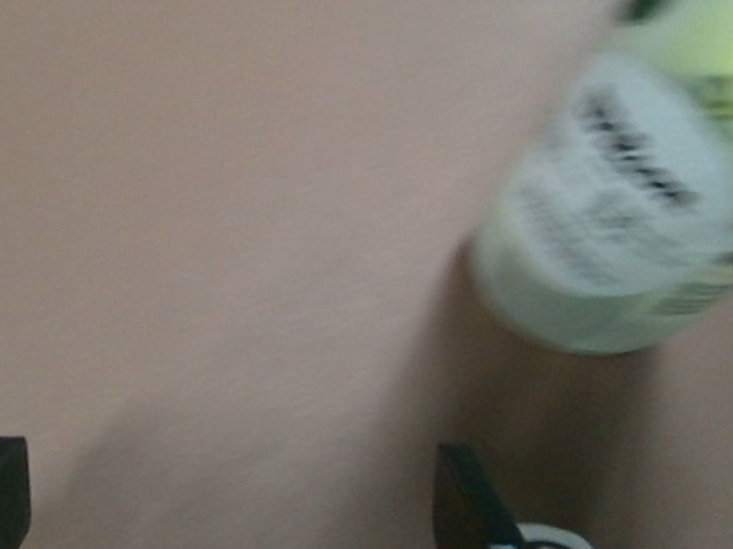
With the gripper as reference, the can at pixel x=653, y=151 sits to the right.
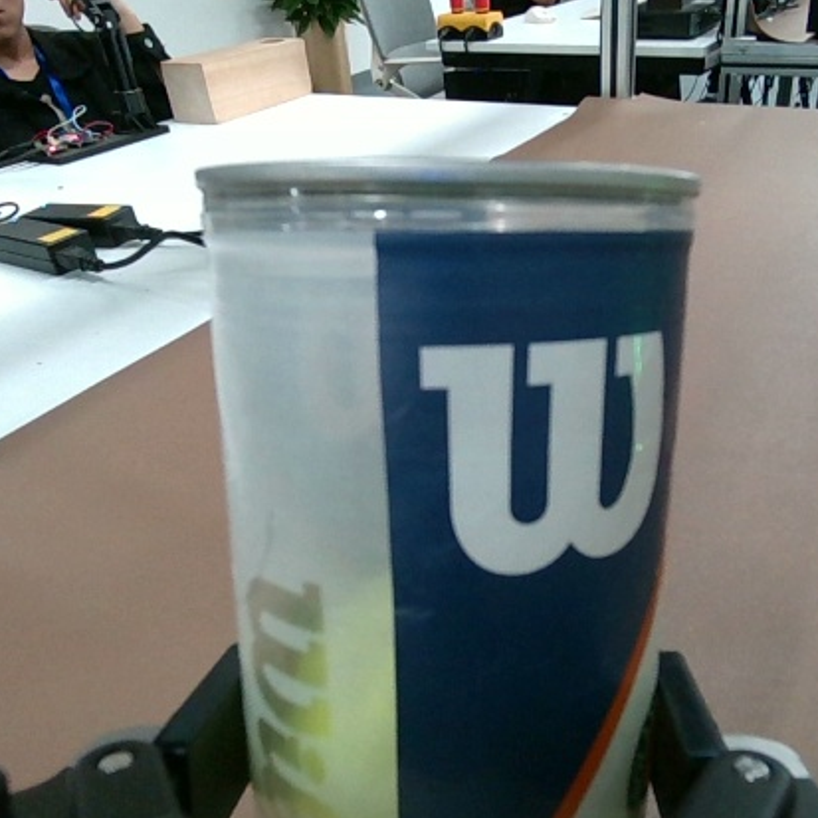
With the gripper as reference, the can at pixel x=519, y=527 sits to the right.
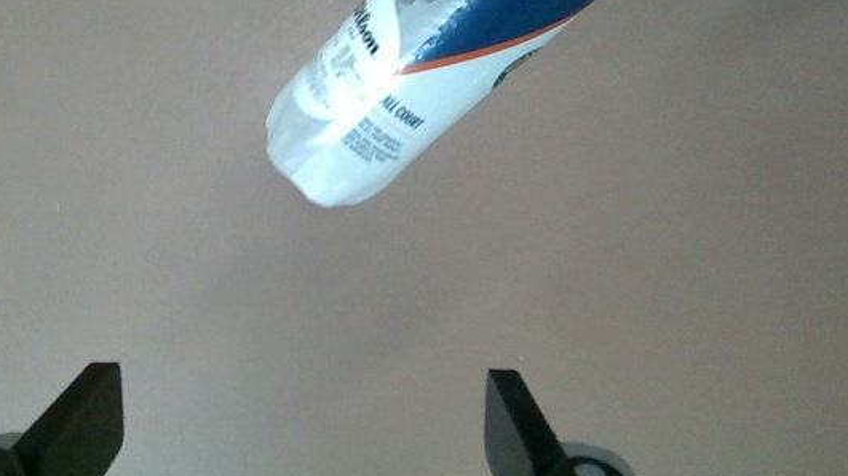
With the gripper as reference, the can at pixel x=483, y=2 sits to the right.
